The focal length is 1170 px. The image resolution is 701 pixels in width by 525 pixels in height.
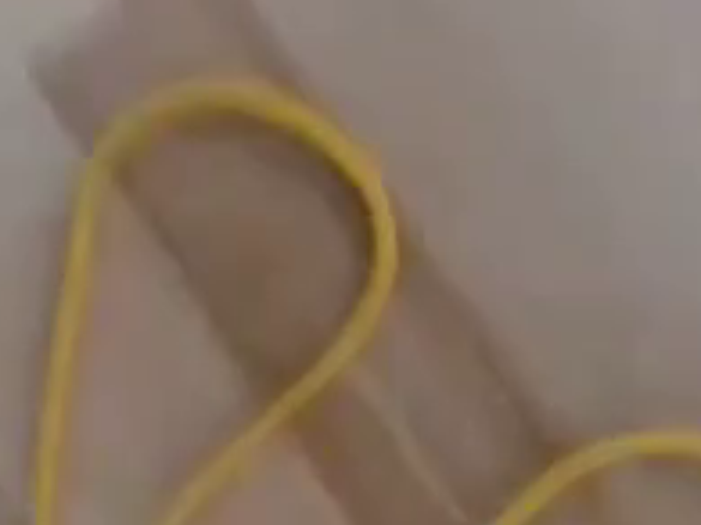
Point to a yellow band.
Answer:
[224, 404]

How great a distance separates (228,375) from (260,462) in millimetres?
11

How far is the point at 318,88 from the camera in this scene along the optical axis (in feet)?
0.431

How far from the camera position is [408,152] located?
0.433ft

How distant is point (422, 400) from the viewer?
0.133m

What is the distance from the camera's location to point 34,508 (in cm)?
13.1

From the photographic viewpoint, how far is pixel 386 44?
13.1cm

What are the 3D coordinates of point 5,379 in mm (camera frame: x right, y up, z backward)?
(-40, -13, -131)

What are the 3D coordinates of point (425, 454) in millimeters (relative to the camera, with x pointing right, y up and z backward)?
(8, -22, -133)

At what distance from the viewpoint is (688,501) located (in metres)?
0.135

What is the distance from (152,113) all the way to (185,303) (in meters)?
0.021

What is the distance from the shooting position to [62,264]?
131 millimetres

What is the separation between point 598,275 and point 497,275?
0.035ft

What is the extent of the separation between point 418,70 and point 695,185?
32 millimetres

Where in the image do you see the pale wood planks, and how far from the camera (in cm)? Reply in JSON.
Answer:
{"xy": [548, 84], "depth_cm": 13.2}

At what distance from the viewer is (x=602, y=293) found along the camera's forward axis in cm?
13.3
